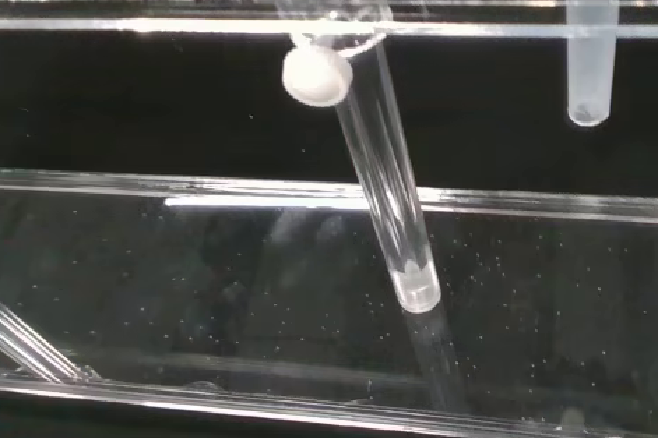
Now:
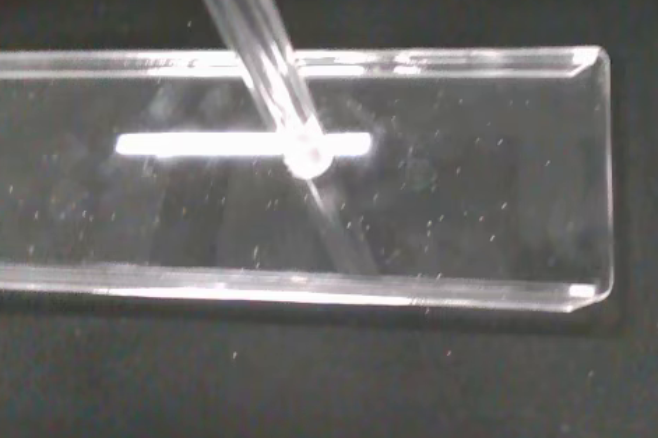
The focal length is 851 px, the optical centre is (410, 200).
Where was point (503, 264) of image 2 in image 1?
[602, 410]
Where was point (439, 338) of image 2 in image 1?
out of view
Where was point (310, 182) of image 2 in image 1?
[420, 316]
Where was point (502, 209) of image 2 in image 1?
[601, 356]
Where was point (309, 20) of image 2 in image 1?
[415, 157]
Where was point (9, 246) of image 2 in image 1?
[141, 363]
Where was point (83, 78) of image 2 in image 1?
[208, 204]
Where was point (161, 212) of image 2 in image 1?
[280, 338]
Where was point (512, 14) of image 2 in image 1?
[606, 161]
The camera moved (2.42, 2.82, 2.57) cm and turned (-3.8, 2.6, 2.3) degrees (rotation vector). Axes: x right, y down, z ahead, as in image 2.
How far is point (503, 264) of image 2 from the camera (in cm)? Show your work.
In image 1: (602, 410)
Lens distortion: small
Corrected for the turn = (602, 410) rotated by (3.8, -2.6, -2.3) degrees = (566, 342)
Shift in y = 342 - 264 = 78 px
Pixels from centre = 342 - 200 = 142 px
Depth = (focal length * move down - pixels from centre * move ahead) / shift = (851 * 2.82 - 142 * 2.57) / 78 = (2399.82 - 364.94) / 78 = 2034.88 / 78 = 26.1 cm
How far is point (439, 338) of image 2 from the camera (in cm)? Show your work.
In image 1: out of view, so can't triangulate
Depth: about 25.7 cm
